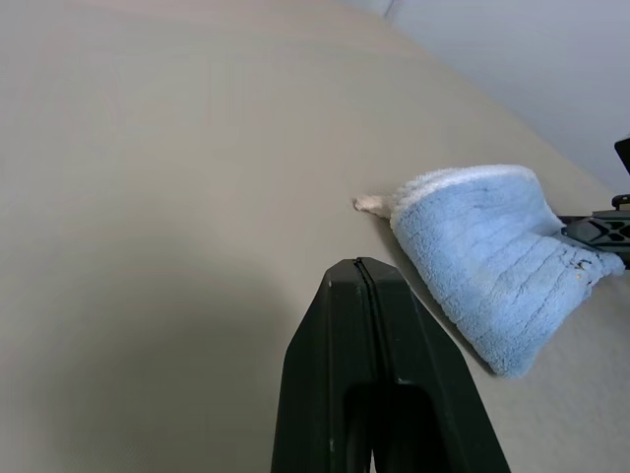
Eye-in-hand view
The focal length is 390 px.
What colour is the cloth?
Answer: The cloth is light blue with a whitish edge.
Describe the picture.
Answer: A dark gripper points over a plain beige surface, with a fluffy light blue cloth on the right held by another black gripper.
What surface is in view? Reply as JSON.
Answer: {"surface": "plain beige tabletop"}
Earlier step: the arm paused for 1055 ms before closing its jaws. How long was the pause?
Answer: 1055 ms
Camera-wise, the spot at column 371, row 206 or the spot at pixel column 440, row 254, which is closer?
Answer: spot at pixel column 440, row 254
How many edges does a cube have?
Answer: A cube has 12 edges.
